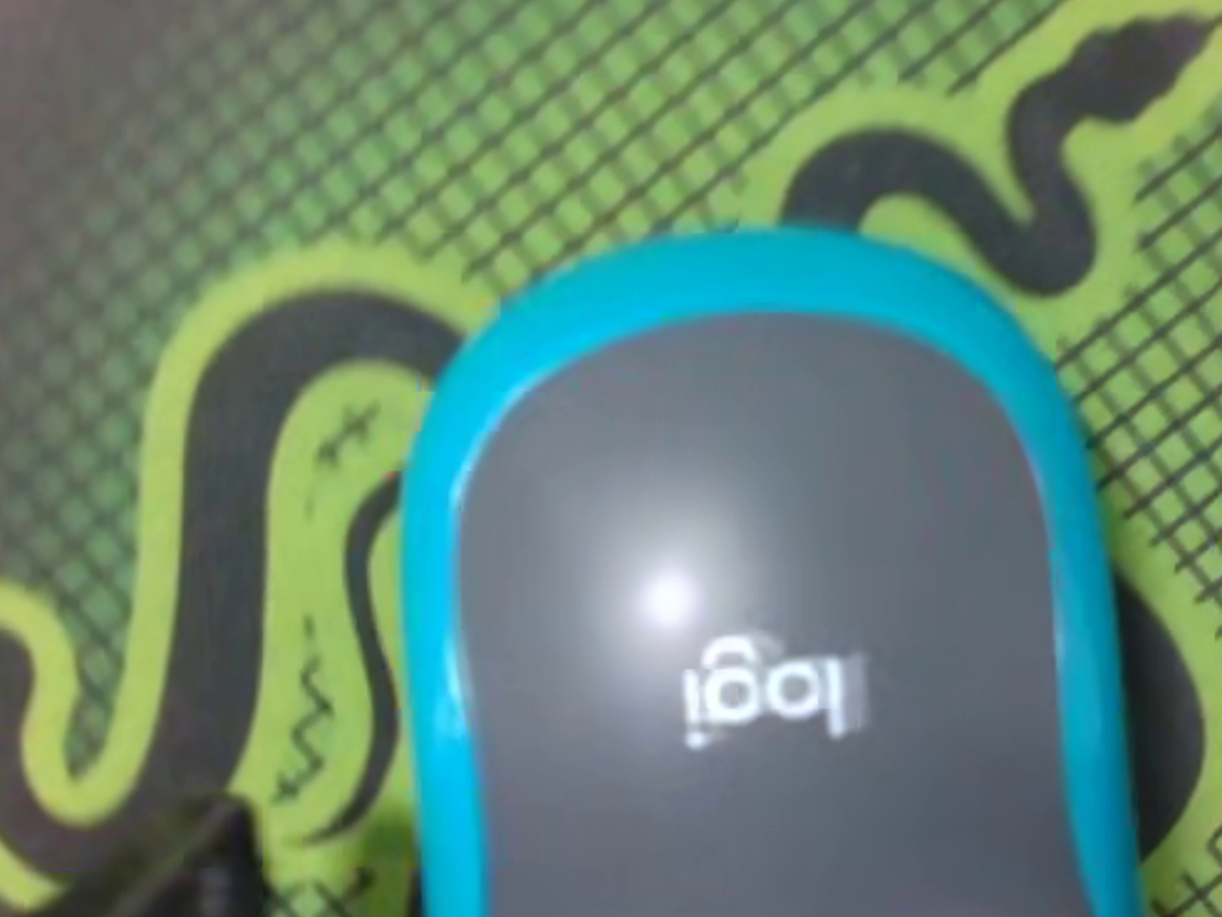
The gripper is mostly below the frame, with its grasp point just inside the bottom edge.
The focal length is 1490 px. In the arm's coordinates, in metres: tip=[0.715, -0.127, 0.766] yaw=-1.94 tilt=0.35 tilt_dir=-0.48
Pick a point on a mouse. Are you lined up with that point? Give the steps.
Mouse: pixel (777, 687)
Spot straight below the gripper: (792, 903)
Offset right in the picture ≈ -0.001 m
Offset up in the picture ≈ 0.019 m
Picture right, in the arm's axes = (cos(yaw), sin(yaw)) = (cos(-1.94), sin(-1.94)) = (-0.361, -0.933)
Picture up, in the arm's axes = (-sin(yaw), cos(yaw)) = (0.933, -0.361)
Move = offset right × picture right + offset up × picture up = -0.001 × (-0.361, -0.933) + 0.019 × (0.933, -0.361) = (0.018, -0.006) m
Goal = tip + move = (0.715, -0.127) + (0.018, -0.006) = (0.733, -0.133) m
Distance to move = √(0.018² + (-0.006)²) = 0.019 m
Lined up (within 0.02 m)? 0.019 < 0.02, so yes
